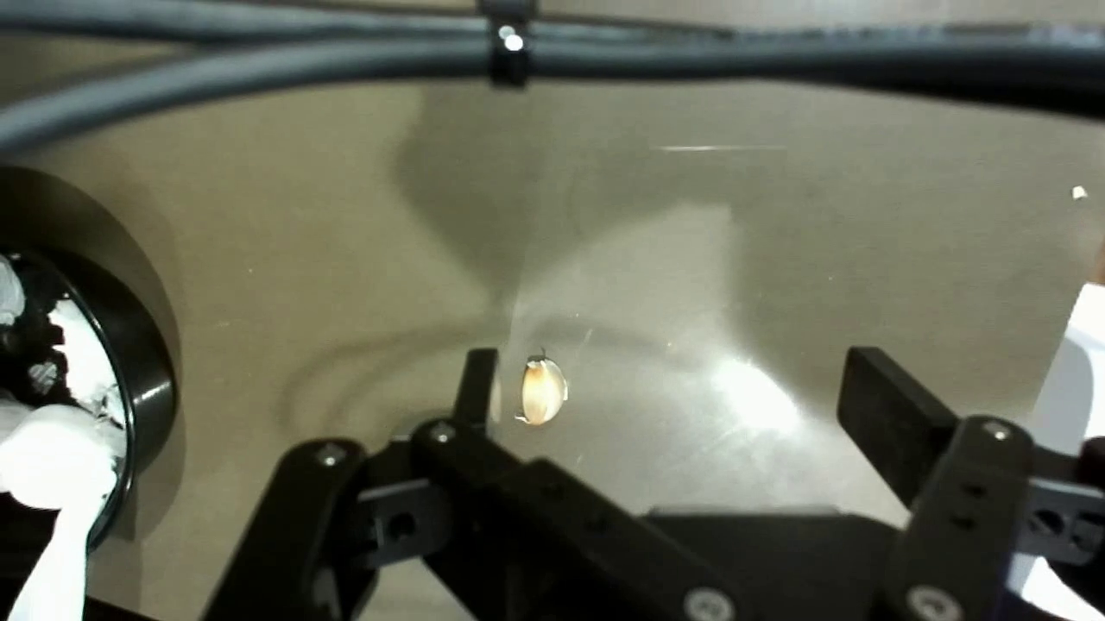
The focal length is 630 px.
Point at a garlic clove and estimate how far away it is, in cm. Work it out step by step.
Position in the image: (544, 392)
Edges: (538, 425), (550, 358)
Size in the image = √((550 − 538)² + (425 − 358)²) = 68 px
Physical size ≈ 3.2 cm
Distance = focal length × physical size / size in the image = 630 × 3.2 / 68 = 29.6 cm
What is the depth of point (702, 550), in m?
0.087
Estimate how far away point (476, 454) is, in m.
0.108
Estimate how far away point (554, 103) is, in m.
0.272
